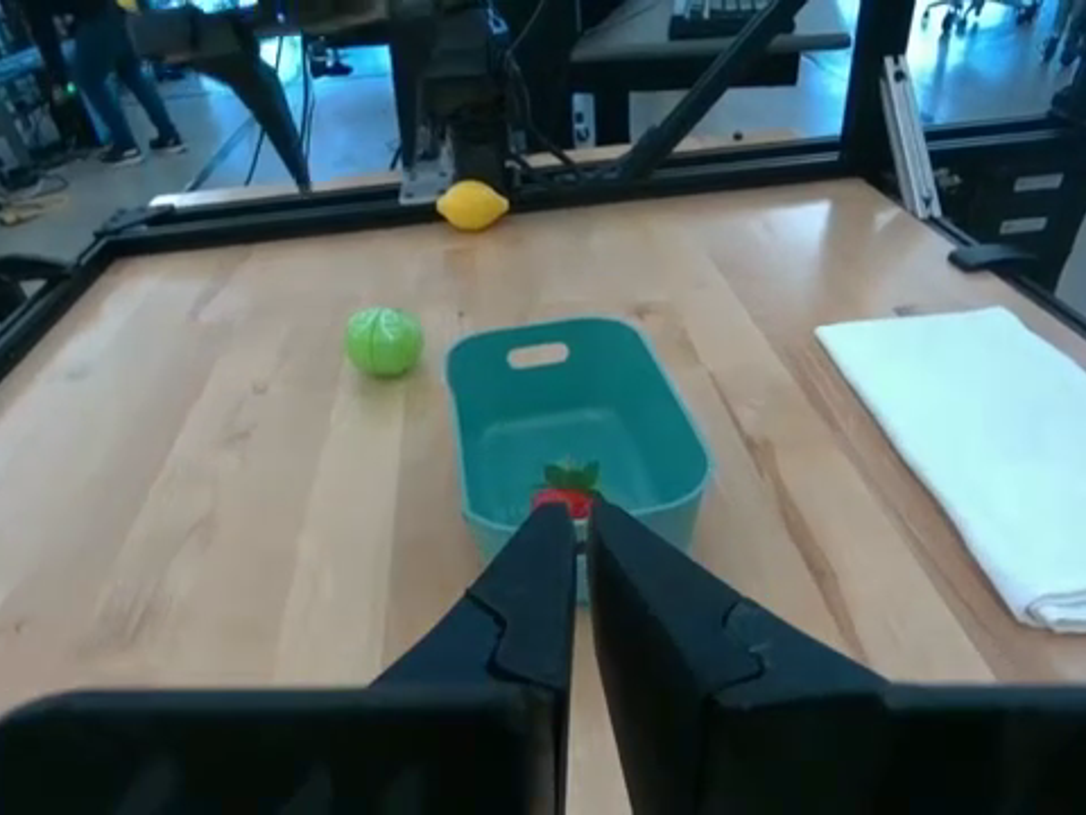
The light green round toy at (383,329) width?
[A] 47 mm
[B] 73 mm
Answer:
[A]
